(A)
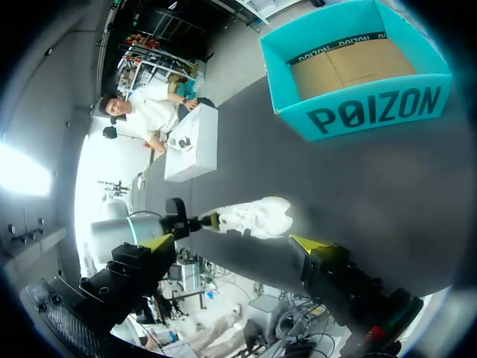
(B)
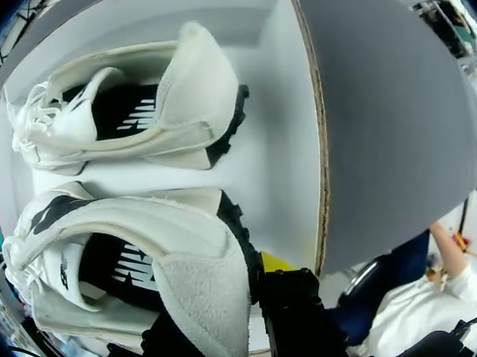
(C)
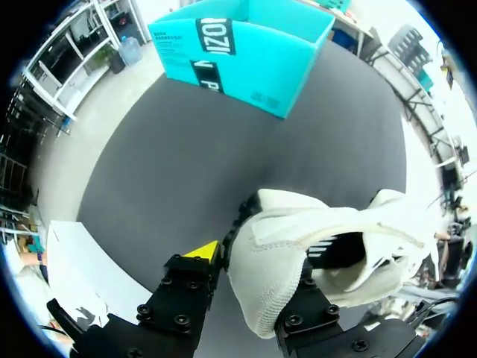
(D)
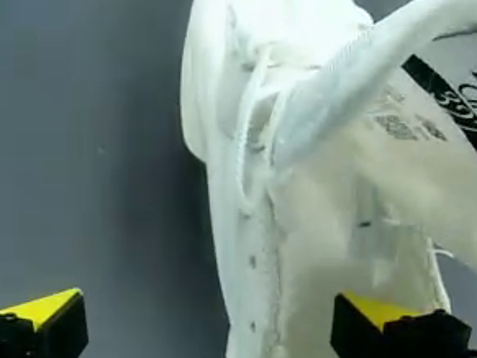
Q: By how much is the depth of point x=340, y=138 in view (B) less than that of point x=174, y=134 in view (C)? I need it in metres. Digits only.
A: 0.06
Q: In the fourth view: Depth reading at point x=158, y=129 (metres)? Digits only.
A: 0.19
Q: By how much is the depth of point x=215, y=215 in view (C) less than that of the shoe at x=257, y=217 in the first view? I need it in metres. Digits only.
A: 0.14
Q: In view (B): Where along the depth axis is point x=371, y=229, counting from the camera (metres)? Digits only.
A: 0.21
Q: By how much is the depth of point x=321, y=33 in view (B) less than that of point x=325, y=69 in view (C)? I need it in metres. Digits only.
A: 0.14
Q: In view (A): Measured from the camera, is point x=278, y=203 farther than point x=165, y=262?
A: yes
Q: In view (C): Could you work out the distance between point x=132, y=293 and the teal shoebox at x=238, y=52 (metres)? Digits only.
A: 0.39
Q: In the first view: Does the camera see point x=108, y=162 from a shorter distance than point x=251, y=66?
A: no
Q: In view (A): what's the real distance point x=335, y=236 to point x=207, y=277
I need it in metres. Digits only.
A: 2.01
